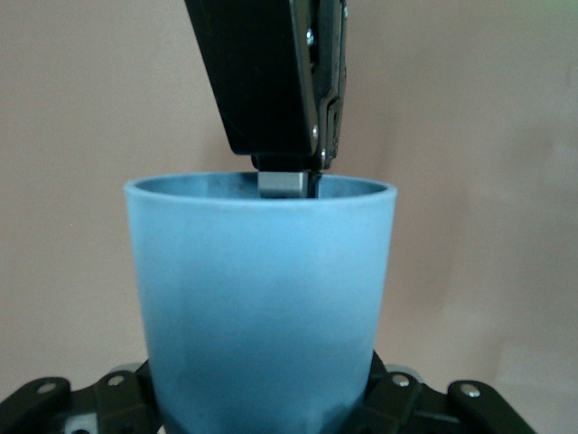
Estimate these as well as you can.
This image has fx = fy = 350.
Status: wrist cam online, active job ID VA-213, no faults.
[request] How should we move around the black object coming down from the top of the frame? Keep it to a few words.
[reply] go slowly, avoid bumping it
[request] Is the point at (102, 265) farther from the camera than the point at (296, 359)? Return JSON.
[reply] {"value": true}
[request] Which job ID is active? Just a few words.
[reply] VA-213
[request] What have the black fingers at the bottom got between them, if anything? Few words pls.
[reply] a light blue cup
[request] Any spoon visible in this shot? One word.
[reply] No
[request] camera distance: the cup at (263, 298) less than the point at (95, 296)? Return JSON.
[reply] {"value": true}
